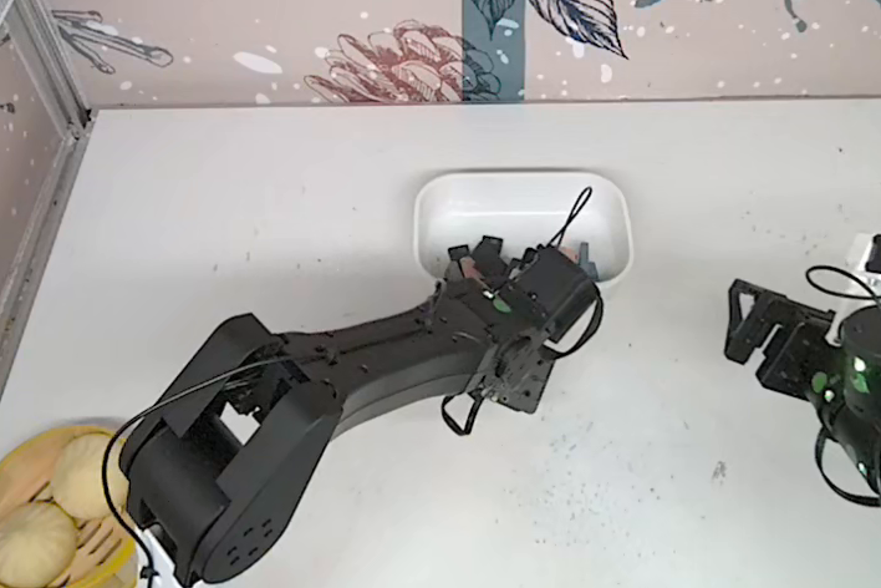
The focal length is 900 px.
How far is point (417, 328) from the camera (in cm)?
62.6
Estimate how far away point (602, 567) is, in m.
0.851
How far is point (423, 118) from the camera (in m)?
1.271
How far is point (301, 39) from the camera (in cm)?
120.7
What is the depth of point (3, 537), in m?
0.799
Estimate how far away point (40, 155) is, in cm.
122.7
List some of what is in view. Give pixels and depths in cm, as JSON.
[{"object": "black eraser", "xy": [490, 256], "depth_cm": 103.5}]
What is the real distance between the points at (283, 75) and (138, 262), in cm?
33.1
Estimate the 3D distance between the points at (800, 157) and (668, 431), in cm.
44.9
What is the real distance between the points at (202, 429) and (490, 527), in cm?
43.0
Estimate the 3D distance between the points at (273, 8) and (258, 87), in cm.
13.4
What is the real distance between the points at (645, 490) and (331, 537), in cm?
30.9
